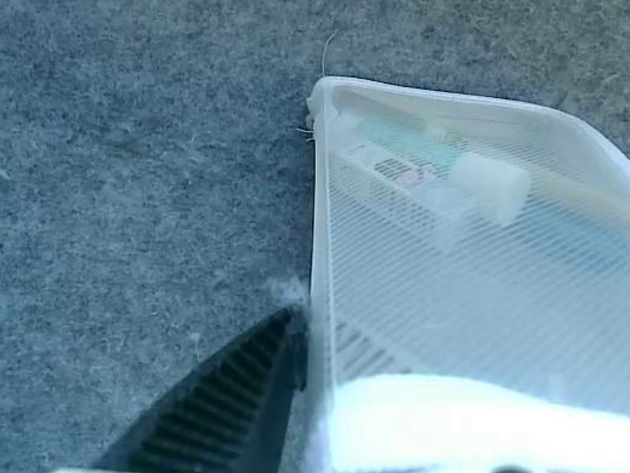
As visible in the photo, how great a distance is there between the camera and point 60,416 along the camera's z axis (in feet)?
0.81

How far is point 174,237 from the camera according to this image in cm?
25.6

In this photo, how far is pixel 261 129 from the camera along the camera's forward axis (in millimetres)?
263

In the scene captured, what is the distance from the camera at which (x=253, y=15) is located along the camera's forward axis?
0.27 meters

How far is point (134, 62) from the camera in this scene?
0.27m

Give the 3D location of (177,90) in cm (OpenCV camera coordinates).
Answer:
(-6.5, -7.0, 26.4)

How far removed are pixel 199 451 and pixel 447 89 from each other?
22.1cm

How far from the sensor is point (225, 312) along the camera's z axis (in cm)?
25.2

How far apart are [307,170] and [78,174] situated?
0.348 ft

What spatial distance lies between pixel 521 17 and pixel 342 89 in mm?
98

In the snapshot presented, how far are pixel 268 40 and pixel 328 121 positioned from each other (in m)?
0.05

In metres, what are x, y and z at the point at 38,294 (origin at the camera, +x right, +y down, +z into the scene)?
(-0.125, 0.026, 0.253)

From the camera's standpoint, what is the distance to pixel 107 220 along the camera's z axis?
0.26 m

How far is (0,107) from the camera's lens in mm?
262
